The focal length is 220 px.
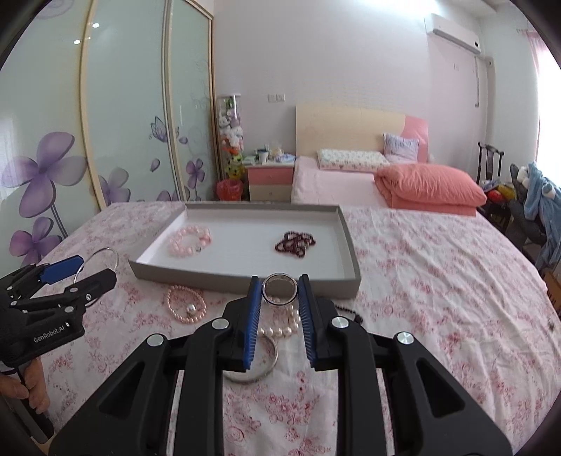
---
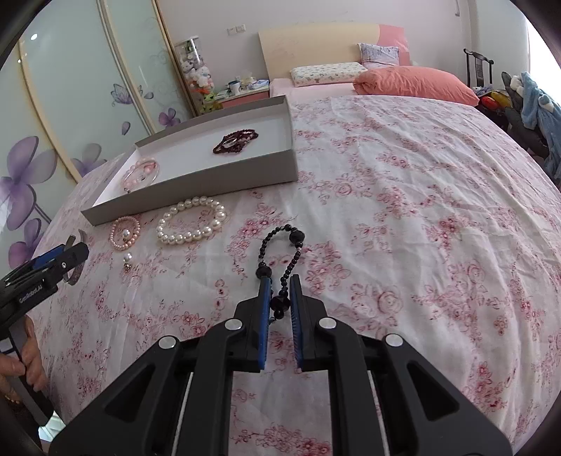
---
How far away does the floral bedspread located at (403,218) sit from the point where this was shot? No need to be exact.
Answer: The floral bedspread located at (403,218) sits about 15 cm away.
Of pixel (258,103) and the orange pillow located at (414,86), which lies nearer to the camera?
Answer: It's pixel (258,103).
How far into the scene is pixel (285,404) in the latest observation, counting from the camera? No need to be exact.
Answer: Approximately 9 cm.
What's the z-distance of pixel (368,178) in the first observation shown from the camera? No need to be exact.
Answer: Somewhere near 160 cm.
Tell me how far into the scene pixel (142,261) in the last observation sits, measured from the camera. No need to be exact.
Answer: Approximately 18 cm.
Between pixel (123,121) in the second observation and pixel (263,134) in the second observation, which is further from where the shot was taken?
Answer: Pixel (123,121) in the second observation.
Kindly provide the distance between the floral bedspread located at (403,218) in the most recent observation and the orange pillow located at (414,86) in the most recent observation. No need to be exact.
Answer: Estimated: 110 cm.
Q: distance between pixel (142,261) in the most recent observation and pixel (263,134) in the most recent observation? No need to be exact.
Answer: I'd say 23 cm.
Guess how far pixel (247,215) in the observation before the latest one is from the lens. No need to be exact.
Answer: It's roughly 43 cm from the lens.
